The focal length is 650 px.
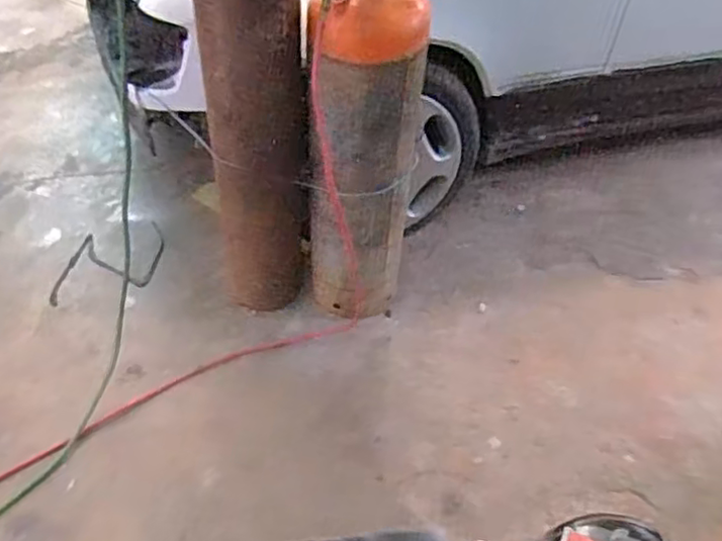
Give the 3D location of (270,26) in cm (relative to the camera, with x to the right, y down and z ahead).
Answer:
(-18.8, -48.0, 137.1)

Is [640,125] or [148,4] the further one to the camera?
[640,125]

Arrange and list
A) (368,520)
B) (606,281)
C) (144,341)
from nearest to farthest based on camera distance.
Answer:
(368,520)
(144,341)
(606,281)

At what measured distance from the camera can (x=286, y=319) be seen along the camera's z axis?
1.829m

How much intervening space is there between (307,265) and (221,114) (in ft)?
1.621

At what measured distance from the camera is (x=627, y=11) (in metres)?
1.958

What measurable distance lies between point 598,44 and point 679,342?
2.869ft

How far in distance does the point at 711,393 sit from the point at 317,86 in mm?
1200

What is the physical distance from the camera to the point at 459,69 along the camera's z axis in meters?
1.839

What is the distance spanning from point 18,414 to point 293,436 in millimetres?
747

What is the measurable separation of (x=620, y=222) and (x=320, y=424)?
1.178 m

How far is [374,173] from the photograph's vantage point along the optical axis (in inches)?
60.92

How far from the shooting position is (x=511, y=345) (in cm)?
176.0

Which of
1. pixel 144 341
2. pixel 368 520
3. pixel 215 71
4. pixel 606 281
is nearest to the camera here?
pixel 215 71

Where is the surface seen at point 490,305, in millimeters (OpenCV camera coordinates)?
(367, 111, 1895)

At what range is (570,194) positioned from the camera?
7.131 ft

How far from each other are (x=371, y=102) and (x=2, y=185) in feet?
5.106

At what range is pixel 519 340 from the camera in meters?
1.770

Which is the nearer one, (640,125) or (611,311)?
(611,311)

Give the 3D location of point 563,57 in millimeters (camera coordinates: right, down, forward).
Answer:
(583, -608, 2055)

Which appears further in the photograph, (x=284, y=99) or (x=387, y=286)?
(x=387, y=286)

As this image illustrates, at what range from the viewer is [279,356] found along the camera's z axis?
1.756 m

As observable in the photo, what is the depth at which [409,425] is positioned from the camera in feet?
5.540
